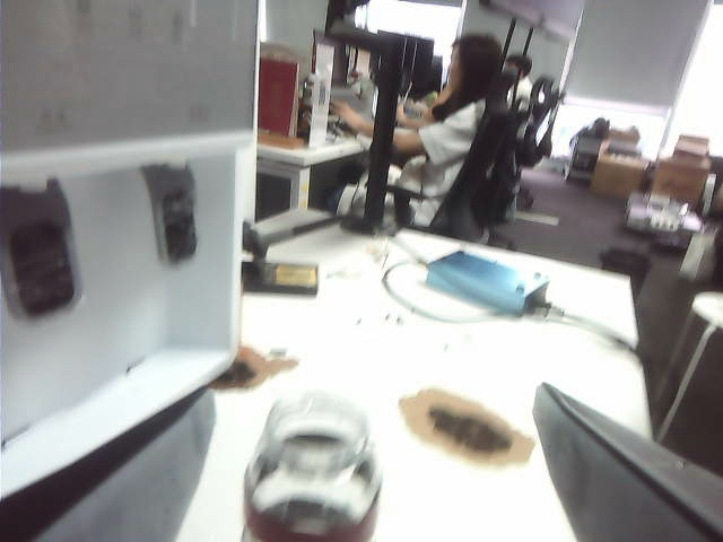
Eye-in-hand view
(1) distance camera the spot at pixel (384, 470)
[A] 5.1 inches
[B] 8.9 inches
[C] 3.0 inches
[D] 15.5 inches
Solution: D
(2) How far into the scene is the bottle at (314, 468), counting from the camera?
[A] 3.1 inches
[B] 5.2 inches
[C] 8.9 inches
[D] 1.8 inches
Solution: C
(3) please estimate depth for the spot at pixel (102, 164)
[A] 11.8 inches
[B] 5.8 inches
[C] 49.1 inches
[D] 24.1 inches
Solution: A
